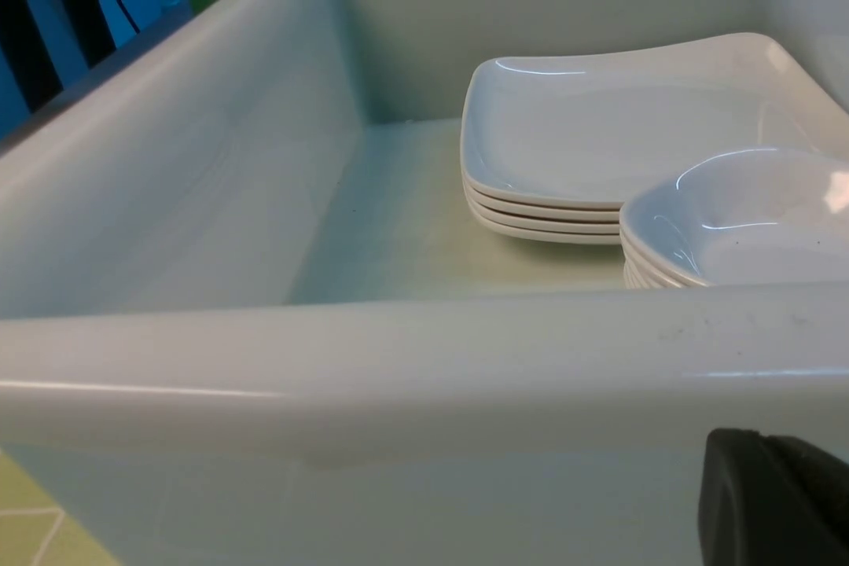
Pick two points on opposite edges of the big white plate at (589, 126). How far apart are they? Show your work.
True span ~ 23.6 cm
Edges: (462, 143), (836, 104)
Span in the image = sqrt((836 - 462)**2 + (143 - 104)**2) = 376 px
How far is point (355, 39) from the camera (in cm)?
56.4
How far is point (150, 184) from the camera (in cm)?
28.4
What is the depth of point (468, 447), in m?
0.140
